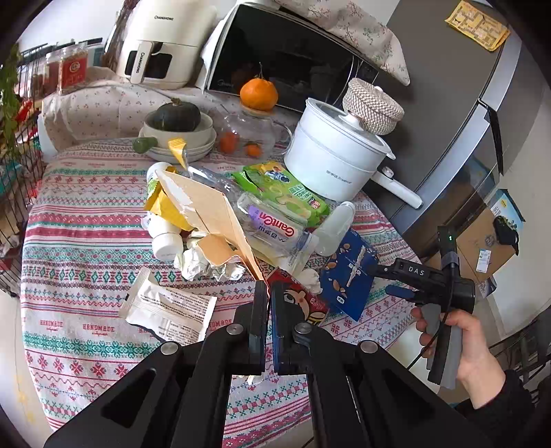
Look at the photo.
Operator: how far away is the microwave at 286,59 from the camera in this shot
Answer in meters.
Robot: In camera coordinates, the microwave at 286,59 has a depth of 0.39 metres.
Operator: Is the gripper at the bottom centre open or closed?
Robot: Closed, or nearly closed
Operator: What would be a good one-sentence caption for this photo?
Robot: A black gripper reaches over a striped tablecloth scattered with empty bottles, wrappers and other litter.
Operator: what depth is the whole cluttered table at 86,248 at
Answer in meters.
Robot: The range from the camera to the whole cluttered table at 86,248 is 0.21 metres.
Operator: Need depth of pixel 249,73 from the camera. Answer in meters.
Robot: Pixel 249,73 has a depth from the camera of 0.41 metres.
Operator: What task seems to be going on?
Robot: Clearing up litter from a table
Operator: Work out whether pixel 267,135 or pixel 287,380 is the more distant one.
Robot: Of the pair pixel 267,135 and pixel 287,380, the one farther out is pixel 267,135.
